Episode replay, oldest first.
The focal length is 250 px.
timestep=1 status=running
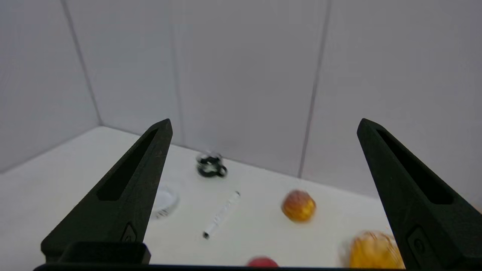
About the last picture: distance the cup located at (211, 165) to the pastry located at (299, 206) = 26.6cm
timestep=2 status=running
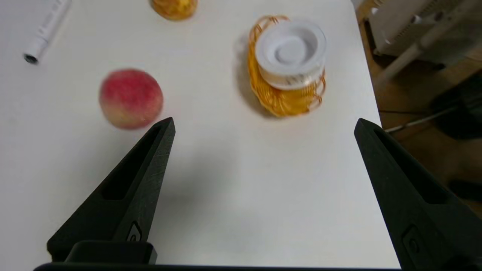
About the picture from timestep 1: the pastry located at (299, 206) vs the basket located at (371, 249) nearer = the basket
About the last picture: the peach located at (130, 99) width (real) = 7.3cm
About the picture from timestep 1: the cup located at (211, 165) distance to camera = 69.2cm
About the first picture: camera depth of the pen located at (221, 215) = 59.1cm
